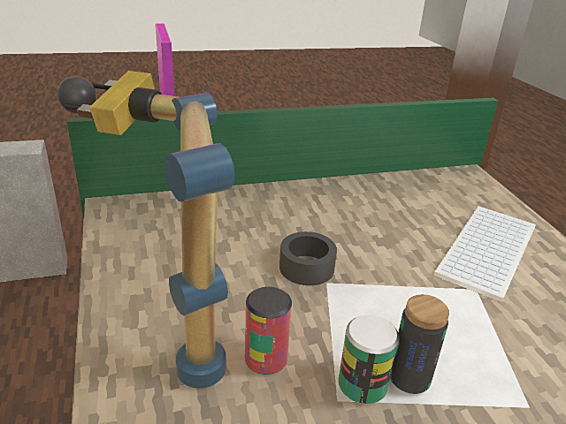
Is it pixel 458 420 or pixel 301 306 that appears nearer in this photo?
pixel 458 420

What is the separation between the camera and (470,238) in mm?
1119

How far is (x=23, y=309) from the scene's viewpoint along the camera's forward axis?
2037mm

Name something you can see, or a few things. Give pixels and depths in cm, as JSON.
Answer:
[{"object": "can", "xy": [368, 359], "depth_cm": 72.2}, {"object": "keyboard", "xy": [486, 253], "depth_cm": 107.9}]

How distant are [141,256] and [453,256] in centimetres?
61.0

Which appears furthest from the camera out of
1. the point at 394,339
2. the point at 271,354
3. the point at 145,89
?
the point at 145,89

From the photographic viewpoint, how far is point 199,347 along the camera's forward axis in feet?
2.485

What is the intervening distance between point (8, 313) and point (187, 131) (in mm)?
1642

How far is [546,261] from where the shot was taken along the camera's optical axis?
43.13 inches

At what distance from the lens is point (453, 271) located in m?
1.022

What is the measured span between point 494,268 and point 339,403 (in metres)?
0.452

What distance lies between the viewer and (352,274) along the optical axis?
3.369 ft

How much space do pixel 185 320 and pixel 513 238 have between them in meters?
0.738

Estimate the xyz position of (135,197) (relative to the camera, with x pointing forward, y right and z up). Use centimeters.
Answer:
(122.3, -33.1, 3.3)

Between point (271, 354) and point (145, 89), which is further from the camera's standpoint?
point (145, 89)

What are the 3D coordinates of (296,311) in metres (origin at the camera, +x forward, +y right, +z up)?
(0.932, 0.024, -0.172)

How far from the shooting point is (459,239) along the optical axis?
3.675 feet

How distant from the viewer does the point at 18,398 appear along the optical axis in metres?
1.703
